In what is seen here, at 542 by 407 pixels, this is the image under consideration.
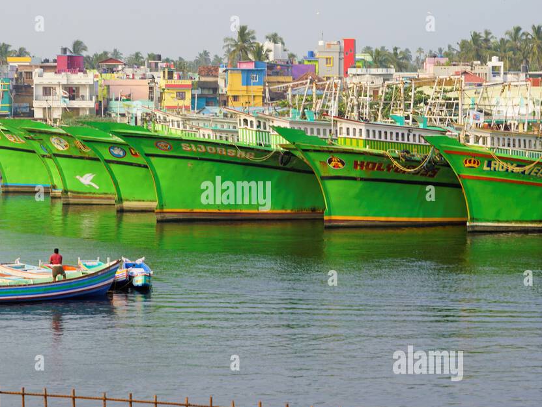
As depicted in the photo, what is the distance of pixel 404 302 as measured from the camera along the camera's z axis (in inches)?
1516

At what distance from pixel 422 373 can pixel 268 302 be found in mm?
9346

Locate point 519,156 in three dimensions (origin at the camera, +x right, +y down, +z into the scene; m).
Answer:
(11.07, -2.10, 54.30)

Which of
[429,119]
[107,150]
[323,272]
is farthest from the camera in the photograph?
[429,119]

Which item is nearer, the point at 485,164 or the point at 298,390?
the point at 298,390

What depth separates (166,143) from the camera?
193 feet

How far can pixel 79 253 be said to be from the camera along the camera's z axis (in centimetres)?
4842

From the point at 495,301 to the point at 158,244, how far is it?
17550 mm

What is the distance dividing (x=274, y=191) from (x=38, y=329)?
90.6 feet

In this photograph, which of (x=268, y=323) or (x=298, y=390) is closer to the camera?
(x=298, y=390)

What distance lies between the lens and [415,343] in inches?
1297

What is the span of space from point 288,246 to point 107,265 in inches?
549

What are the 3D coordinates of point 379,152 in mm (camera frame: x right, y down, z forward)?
(4975, -2316, 55717)

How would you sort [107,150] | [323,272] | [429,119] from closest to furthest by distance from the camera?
[323,272] → [107,150] → [429,119]

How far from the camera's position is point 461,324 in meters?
35.3

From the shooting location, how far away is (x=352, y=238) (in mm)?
53860

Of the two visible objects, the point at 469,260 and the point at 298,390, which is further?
the point at 469,260

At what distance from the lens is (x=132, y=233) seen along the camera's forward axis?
184ft

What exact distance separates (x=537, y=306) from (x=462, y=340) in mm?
5577

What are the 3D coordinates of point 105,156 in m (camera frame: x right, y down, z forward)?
(-8.91, -2.55, 65.07)

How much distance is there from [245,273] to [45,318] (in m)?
10.0

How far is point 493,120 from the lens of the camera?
196 ft

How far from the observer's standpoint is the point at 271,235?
54977 mm
